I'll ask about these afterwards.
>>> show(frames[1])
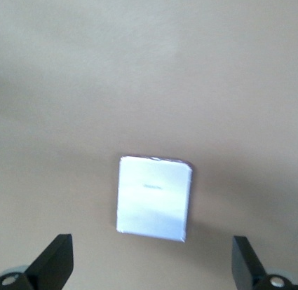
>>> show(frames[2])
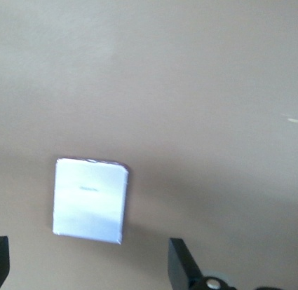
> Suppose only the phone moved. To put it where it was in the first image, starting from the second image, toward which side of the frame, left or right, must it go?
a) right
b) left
a)
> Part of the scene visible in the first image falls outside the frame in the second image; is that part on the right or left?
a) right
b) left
b)
